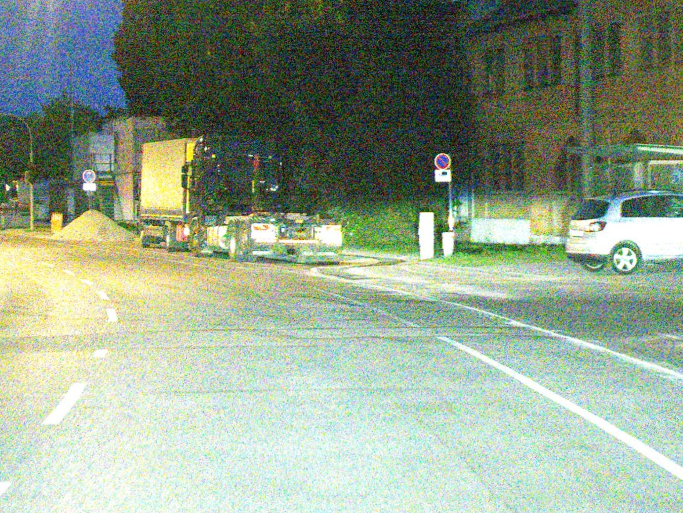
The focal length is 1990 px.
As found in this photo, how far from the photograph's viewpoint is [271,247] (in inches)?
2117

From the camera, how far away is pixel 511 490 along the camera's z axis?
34.8ft

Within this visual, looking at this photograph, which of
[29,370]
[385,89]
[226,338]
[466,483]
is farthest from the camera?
[385,89]

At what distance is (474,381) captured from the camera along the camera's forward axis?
56.8 ft

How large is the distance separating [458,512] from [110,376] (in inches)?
328

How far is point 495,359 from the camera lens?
19.8 metres

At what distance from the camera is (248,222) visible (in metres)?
56.6

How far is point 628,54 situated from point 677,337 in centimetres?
3188

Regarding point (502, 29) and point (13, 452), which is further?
point (502, 29)

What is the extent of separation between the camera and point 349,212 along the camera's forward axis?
66505 mm

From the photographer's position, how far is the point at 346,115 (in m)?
75.6

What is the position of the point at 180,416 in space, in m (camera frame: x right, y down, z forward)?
(-1.17, 1.15, 14.47)

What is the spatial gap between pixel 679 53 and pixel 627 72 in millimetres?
3276

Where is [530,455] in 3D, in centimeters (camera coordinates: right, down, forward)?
(115, 120, 1214)

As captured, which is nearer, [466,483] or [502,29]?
[466,483]

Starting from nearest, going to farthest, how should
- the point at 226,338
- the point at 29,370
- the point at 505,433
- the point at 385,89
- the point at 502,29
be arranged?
the point at 505,433
the point at 29,370
the point at 226,338
the point at 502,29
the point at 385,89

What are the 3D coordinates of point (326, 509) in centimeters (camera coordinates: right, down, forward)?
(-7, 124, 983)

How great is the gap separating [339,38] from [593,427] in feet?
199

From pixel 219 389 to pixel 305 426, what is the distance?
3.15 metres

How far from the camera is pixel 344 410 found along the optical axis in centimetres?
1470

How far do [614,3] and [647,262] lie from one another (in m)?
17.2

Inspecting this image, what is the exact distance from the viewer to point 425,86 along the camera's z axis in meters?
64.1
